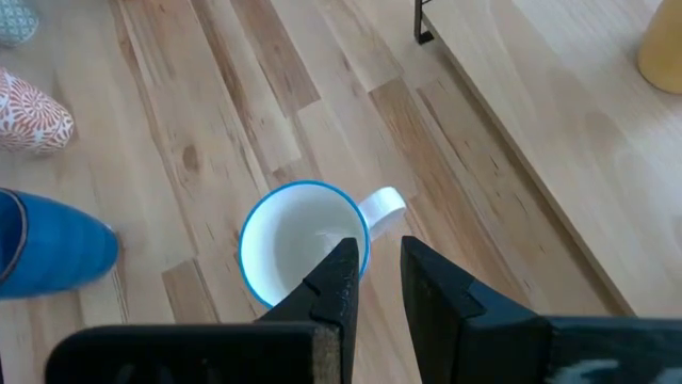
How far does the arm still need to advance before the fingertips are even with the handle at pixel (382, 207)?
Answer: Roughly 4.5 in.
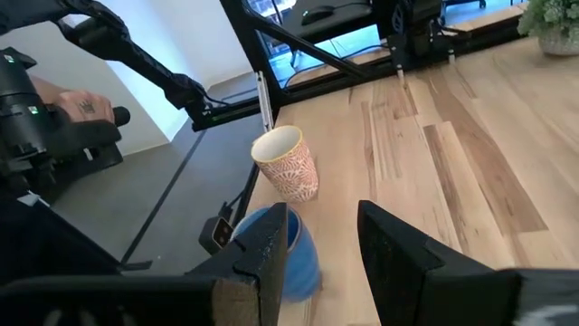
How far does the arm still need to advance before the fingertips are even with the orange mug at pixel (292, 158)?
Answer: Roughly 11.9 in.
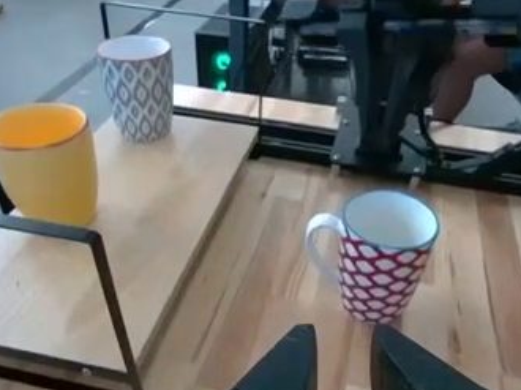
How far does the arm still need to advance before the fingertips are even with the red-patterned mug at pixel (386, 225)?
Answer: Roughly 14.0 in.
